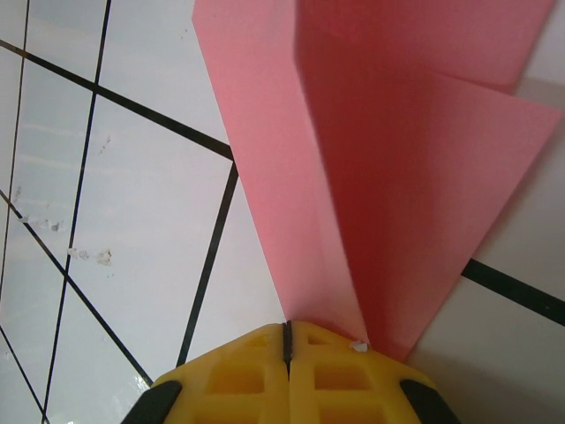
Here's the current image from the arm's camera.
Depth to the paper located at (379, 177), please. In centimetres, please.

7.6 cm

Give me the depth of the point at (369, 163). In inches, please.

3.0 in

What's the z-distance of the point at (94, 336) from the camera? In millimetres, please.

170 mm

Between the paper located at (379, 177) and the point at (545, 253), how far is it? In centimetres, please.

3.3 cm

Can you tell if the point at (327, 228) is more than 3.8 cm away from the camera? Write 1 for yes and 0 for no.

1

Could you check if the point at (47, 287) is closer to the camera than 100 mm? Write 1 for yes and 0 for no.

0

